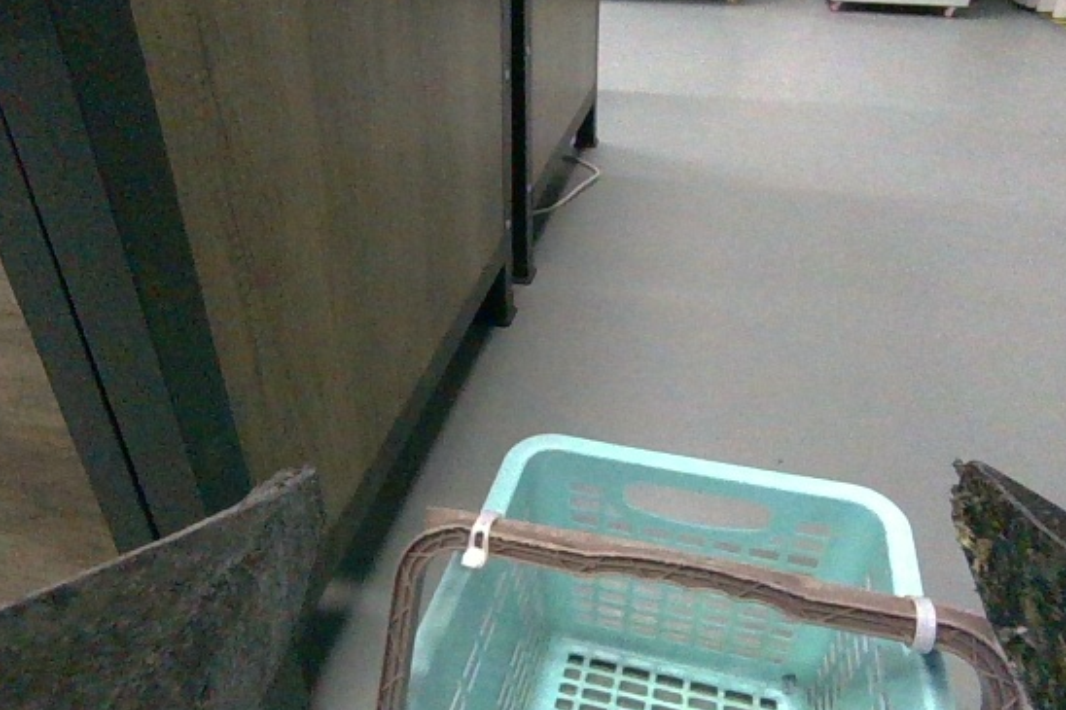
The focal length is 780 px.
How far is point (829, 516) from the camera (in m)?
0.546
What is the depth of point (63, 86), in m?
0.285
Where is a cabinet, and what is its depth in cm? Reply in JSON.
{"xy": [318, 141], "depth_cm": 48.8}
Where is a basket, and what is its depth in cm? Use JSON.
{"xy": [570, 500], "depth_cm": 60.5}
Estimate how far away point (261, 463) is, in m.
0.456
